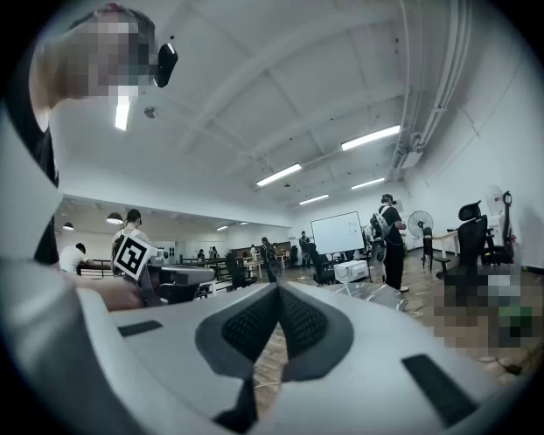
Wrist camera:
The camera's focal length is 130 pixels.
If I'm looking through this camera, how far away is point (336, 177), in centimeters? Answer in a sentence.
Point (336, 177) is at a depth of 472.1 cm.

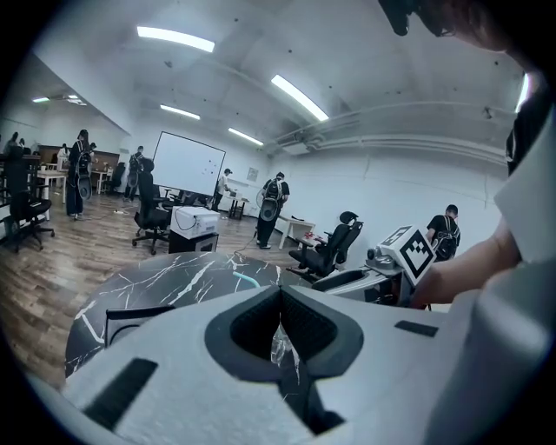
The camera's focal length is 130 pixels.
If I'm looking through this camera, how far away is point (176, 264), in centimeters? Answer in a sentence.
Point (176, 264) is at a depth of 41.7 cm.

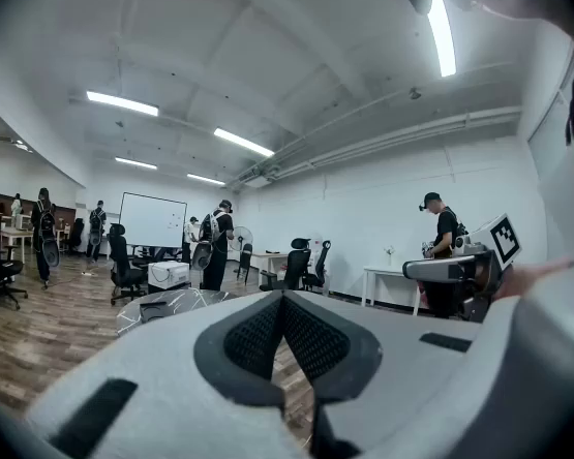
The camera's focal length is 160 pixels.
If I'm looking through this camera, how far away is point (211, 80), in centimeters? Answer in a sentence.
Point (211, 80) is at a depth of 178.8 cm.

